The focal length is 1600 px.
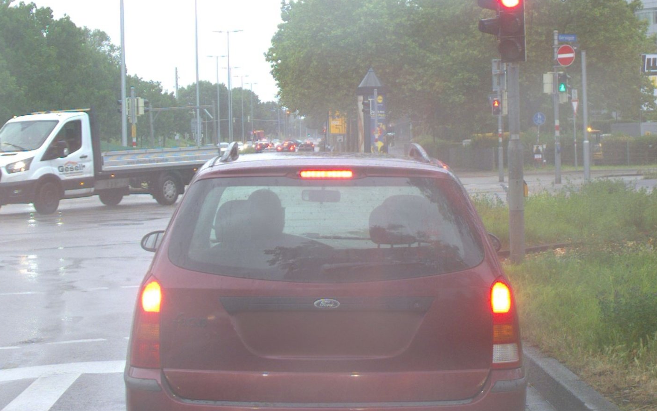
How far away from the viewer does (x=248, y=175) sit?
6.19 meters

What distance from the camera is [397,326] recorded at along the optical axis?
6.09 meters

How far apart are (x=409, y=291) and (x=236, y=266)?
0.68 meters

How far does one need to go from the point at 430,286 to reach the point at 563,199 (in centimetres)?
1812

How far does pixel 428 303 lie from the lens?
6054 millimetres

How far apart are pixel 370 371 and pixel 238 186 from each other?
2.96 feet

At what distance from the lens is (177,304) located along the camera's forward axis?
6.14m

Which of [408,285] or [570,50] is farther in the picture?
[570,50]

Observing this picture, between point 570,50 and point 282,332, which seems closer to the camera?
point 282,332

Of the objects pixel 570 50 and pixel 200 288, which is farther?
pixel 570 50

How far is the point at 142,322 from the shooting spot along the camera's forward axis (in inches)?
241

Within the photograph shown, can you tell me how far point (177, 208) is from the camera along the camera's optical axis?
6.19 m

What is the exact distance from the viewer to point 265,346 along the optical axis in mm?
6005

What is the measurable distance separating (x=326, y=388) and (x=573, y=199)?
59.9 ft

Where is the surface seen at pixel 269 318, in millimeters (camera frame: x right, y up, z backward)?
(-226, -426, -6086)

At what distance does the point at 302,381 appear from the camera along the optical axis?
6088 millimetres

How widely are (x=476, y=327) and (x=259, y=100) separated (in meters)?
1.20

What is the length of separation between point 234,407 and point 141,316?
50 centimetres

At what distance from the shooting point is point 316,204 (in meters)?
6.11

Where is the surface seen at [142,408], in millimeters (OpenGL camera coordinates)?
(-709, -769, -6095)

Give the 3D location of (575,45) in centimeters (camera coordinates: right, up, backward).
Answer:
(690, 444, -4467)
